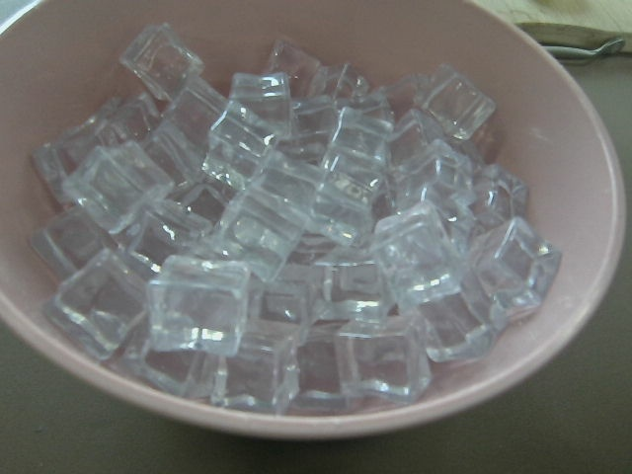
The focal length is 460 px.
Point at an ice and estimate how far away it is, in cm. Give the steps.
Location: (156, 56)
Endpoints: (142, 80), (181, 41)
Size in the image = √((181 − 142)² + (80 − 41)²) = 55 px
Real size ≈ 2.3 cm
Depth = focal length × real size / size in the image = 460 × 2.3 / 55 = 19.2 cm
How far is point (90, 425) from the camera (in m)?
0.172
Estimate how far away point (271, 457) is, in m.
0.172
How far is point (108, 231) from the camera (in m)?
0.150
